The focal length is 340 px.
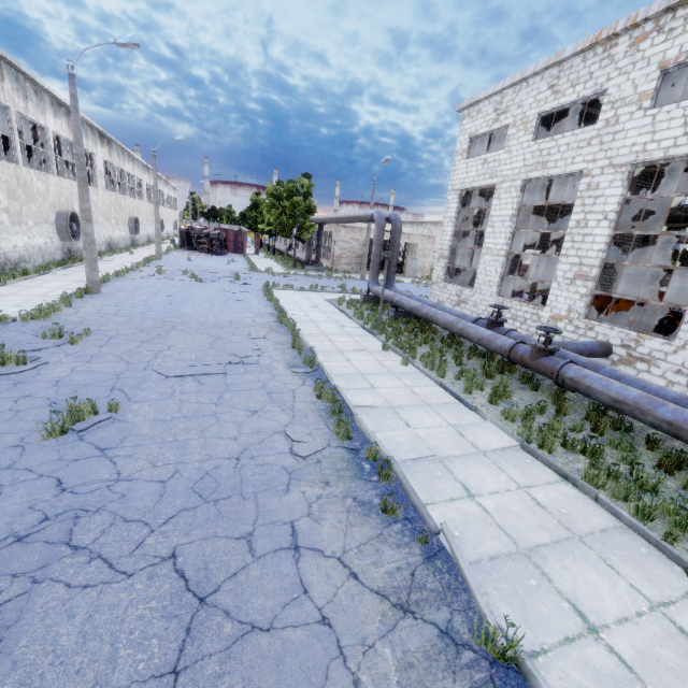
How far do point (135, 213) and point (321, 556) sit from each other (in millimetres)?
47731

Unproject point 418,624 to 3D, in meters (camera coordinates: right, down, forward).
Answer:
(0.76, 2.86, 3.51)

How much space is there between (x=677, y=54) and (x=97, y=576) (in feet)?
57.4

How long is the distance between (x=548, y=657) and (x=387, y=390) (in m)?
5.97

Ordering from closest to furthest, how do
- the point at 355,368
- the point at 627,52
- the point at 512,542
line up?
1. the point at 512,542
2. the point at 355,368
3. the point at 627,52

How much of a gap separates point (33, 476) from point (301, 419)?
163 inches

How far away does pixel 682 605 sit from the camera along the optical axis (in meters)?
4.02

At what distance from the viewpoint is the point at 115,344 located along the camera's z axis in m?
10.0

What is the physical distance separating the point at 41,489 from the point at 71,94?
16122mm

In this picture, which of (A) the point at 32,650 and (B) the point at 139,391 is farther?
(B) the point at 139,391

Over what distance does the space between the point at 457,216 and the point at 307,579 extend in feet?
65.0

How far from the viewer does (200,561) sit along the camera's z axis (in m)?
3.90

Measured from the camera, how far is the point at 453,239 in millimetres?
19922

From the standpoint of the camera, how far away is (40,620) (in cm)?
318

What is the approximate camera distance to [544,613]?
3.76 m

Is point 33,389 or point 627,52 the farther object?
point 627,52

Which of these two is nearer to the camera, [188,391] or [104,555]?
[104,555]

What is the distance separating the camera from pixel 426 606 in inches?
145

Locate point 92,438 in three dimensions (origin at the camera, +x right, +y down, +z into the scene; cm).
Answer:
(-423, 159, 580)

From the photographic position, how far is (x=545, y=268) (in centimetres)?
2555

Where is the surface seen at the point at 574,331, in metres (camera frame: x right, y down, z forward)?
(8.59, -0.46, 12.82)

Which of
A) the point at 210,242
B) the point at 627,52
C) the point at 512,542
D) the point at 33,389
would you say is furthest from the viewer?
the point at 210,242

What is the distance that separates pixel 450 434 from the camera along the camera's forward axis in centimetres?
717
